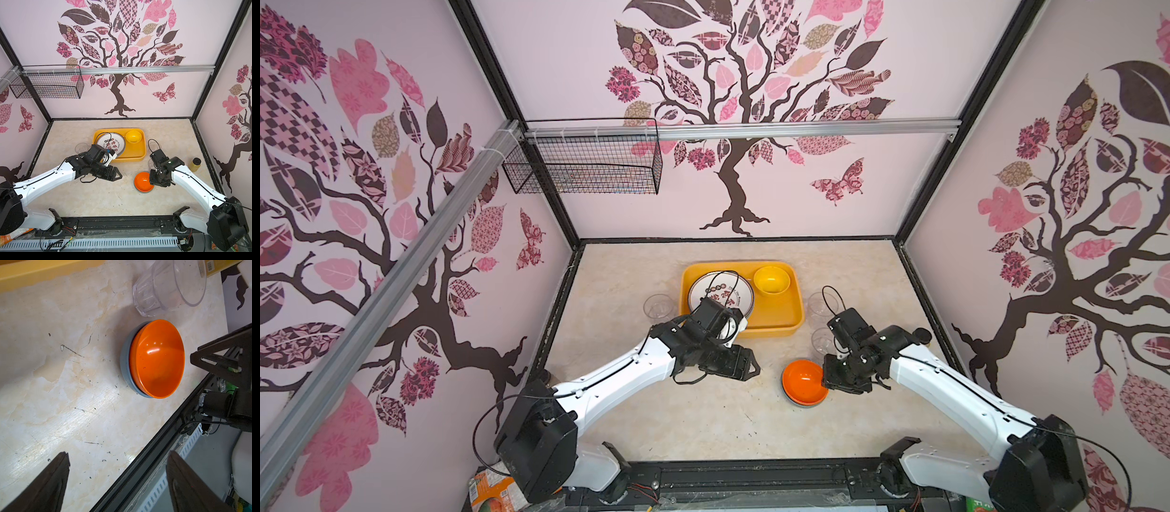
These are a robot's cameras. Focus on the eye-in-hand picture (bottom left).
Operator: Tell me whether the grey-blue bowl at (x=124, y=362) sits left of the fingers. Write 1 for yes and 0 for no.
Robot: 0
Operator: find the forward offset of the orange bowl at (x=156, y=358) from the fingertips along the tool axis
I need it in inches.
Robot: About 7.4 inches, forward only.
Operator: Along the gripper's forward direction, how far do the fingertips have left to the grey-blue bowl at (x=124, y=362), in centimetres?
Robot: Approximately 13.5 centimetres.
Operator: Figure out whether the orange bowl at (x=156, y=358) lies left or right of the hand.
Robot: Looks like right.
